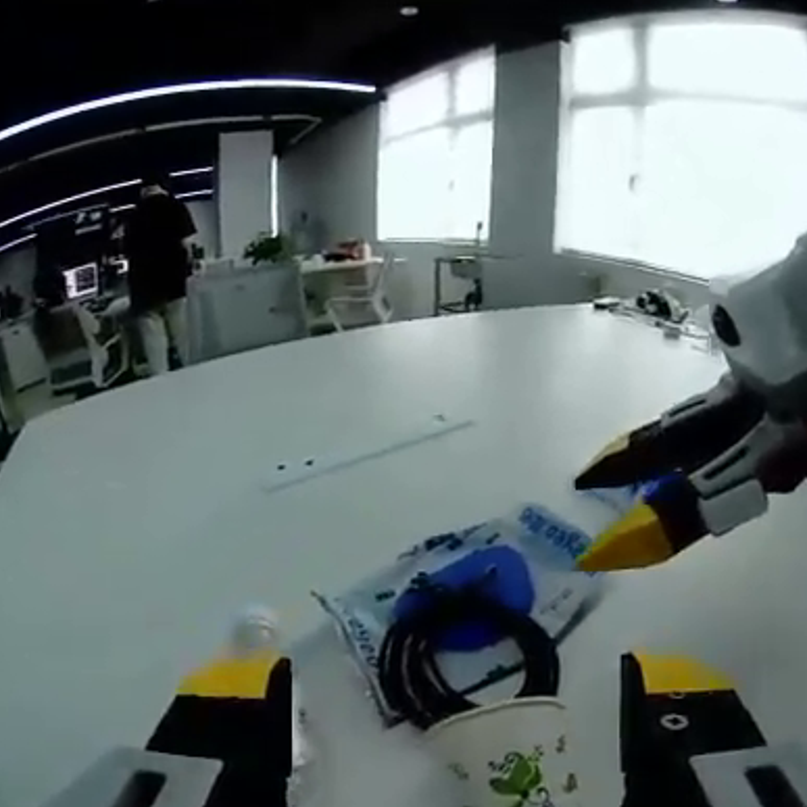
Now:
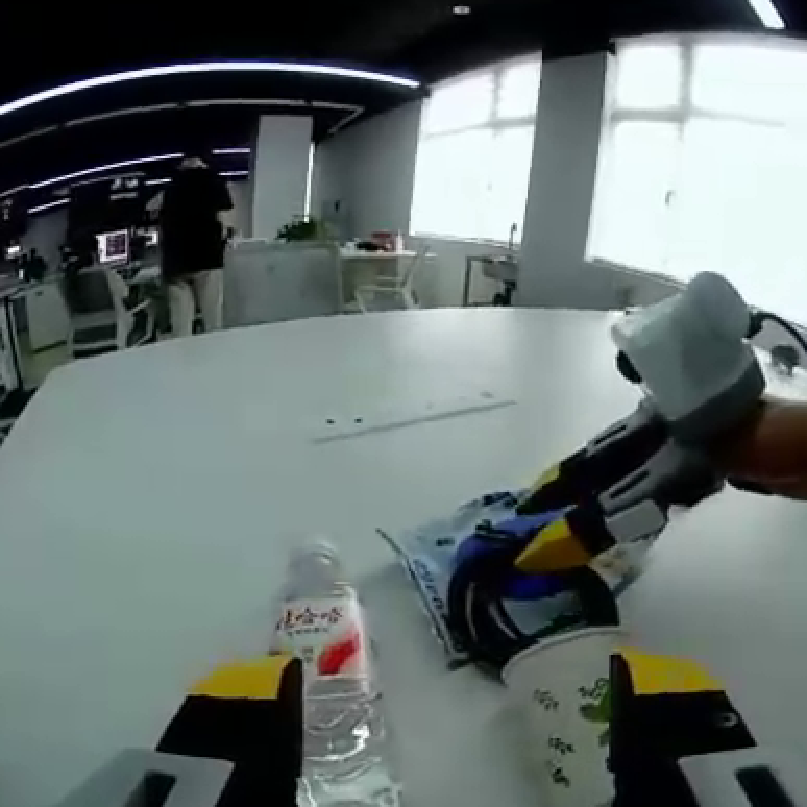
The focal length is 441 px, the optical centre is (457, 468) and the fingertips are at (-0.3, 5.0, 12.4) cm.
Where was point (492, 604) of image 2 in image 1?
[426, 660]
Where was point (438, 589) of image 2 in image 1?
[375, 647]
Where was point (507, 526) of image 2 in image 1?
[443, 577]
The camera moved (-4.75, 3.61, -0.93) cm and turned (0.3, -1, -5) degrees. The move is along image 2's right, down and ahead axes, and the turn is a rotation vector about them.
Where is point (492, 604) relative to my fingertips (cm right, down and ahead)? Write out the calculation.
Match in image 1: (426, 660)
Lens distortion: too large to triangulate
Depth ≈ 25.9 cm
Right of the camera ≈ 2.2 cm
Down from the camera ≈ 8.3 cm
Offset = (right, down, depth) - fingertips = (2.2, 8.3, 25.9) - (-0.3, 5.0, 12.4) = (2.5, 3.3, 13.5) cm
Would the fingertips close on that exact spot? no
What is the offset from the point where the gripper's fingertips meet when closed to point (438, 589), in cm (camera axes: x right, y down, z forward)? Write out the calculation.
Match in image 1: (375, 647)
Lens distortion: too large to triangulate
Depth ≈ 27.6 cm
Right of the camera ≈ -1.2 cm
Down from the camera ≈ 7.8 cm
Offset = (right, down, depth) - fingertips = (-1.2, 7.8, 27.6) - (-0.3, 5.0, 12.4) = (-0.9, 2.8, 15.2) cm
Would the fingertips close on that exact spot? no
